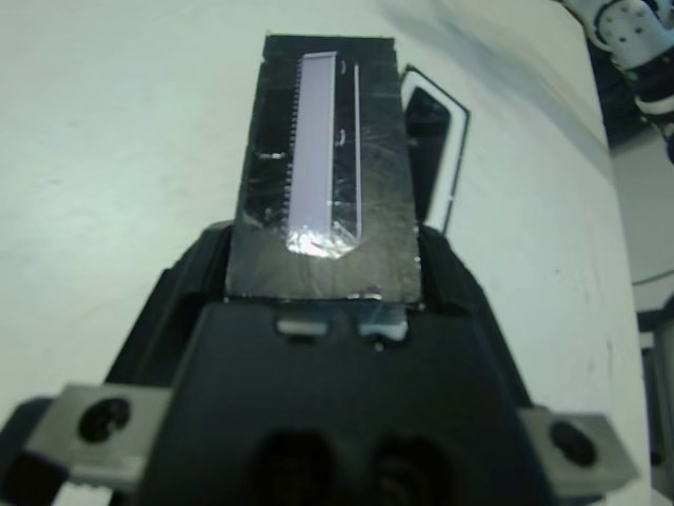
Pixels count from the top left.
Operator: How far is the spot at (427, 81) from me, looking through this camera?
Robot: 27.8 cm.
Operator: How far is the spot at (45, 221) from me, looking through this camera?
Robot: 11.5 cm.
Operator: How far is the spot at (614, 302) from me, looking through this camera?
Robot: 30.2 cm.
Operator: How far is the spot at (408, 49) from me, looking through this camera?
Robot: 28.3 cm.
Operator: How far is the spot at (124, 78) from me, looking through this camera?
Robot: 14.8 cm.
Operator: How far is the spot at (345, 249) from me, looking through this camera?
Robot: 8.7 cm.
